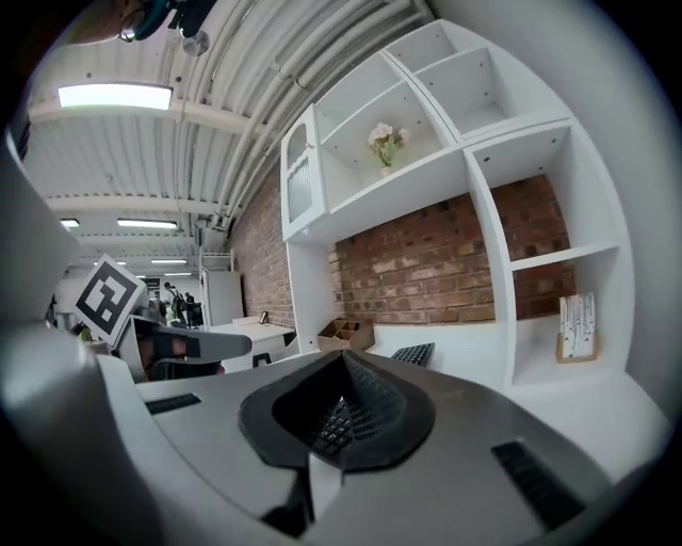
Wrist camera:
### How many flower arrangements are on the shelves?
Just one

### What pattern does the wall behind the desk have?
Brick

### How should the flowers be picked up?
Grip them gently by the base and keep them upright so the petals aren't crushed.

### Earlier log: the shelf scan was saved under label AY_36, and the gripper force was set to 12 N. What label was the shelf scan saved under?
The shelf scan was saved under label AY_36.

### From where this photo was taken, how far away is the keyboard @ [415, 353]? A rough figure will do.
42 centimetres

